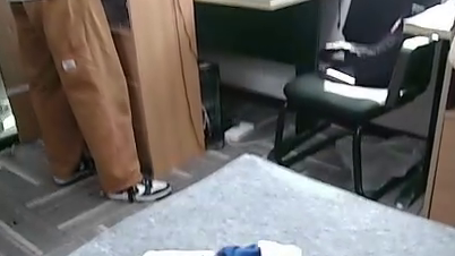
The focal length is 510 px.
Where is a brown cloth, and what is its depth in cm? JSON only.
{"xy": [78, 86], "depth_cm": 184.6}
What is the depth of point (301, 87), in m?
2.053
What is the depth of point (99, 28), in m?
1.821
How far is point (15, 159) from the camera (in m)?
2.426
